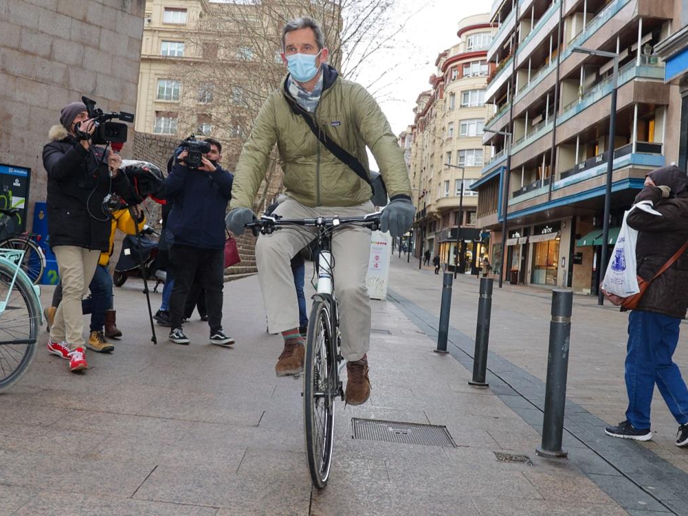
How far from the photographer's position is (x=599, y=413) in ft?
17.5

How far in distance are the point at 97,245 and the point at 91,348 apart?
1.16 meters

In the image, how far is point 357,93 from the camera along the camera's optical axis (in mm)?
3781

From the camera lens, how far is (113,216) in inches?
221

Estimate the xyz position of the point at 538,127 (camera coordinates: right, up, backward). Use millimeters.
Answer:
(10716, 7202, -38497)

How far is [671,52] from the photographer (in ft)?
76.4

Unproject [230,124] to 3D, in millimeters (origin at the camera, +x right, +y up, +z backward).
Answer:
(-4572, 5398, -27776)

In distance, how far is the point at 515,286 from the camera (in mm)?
38367

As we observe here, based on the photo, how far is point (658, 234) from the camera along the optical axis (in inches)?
187

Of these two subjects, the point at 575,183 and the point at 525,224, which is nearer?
the point at 575,183

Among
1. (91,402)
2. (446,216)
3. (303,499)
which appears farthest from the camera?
(446,216)

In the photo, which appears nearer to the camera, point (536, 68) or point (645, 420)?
point (645, 420)

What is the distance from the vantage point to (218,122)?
27591 mm

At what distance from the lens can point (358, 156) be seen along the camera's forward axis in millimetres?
3988

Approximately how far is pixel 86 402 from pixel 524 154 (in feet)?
129

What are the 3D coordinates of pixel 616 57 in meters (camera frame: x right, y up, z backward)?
(9.28, 6.85, -23.89)

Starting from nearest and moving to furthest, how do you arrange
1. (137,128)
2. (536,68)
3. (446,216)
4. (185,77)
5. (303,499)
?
(303,499)
(185,77)
(536,68)
(137,128)
(446,216)

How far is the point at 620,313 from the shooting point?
1817 cm

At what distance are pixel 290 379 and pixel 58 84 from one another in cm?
794

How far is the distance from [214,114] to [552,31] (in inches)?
754

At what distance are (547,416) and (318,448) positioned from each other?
5.56 ft

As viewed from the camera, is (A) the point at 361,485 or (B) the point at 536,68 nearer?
(A) the point at 361,485

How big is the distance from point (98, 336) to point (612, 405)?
4333 mm
